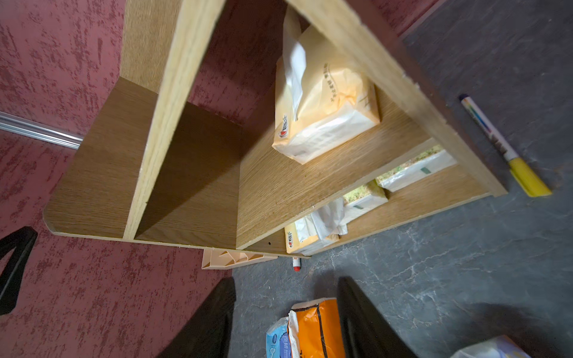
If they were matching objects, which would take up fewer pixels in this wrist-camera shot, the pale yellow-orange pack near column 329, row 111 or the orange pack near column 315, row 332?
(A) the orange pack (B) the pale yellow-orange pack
A
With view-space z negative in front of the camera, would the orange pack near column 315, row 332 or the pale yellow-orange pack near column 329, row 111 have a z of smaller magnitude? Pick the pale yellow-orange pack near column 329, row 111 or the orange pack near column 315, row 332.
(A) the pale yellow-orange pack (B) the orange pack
A
